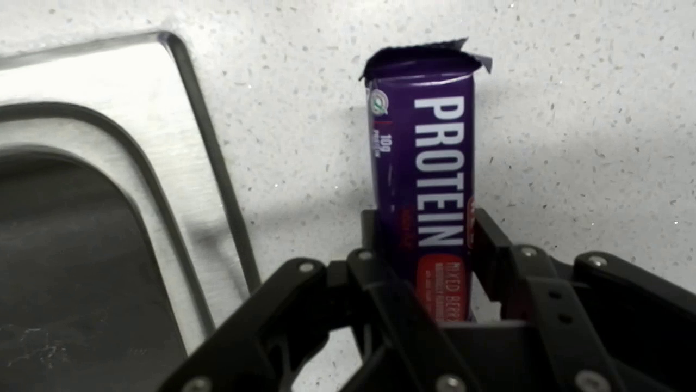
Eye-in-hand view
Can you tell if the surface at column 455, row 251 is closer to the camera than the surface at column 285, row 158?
Yep.
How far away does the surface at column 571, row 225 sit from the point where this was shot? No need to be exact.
8 in.
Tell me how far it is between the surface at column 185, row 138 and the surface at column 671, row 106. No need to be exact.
10 in.
